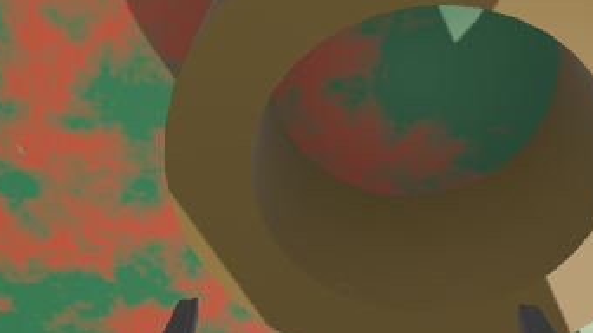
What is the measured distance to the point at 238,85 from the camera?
0.479 feet

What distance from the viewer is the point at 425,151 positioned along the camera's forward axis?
20.7 cm

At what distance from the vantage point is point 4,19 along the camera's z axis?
19.4 centimetres

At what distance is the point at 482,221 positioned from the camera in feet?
0.643

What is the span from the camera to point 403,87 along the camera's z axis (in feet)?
0.646

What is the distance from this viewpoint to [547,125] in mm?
196

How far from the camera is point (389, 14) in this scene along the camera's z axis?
0.186 m

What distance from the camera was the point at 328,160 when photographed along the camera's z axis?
0.211 meters
